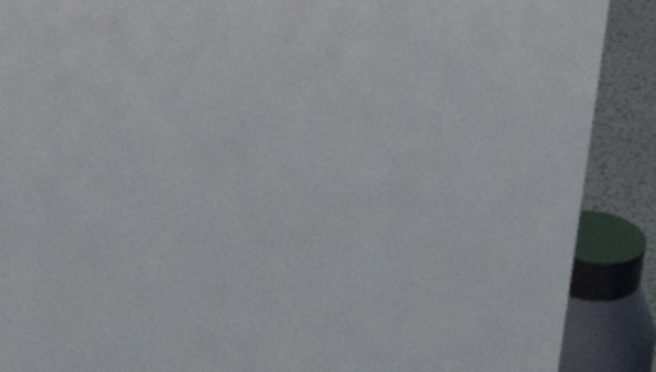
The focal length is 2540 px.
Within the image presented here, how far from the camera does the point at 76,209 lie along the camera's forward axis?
41.4 cm

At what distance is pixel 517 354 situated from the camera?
49.9cm

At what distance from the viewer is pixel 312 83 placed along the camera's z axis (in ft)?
1.420

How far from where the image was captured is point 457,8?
17.52 inches

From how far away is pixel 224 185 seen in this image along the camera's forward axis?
43.1cm
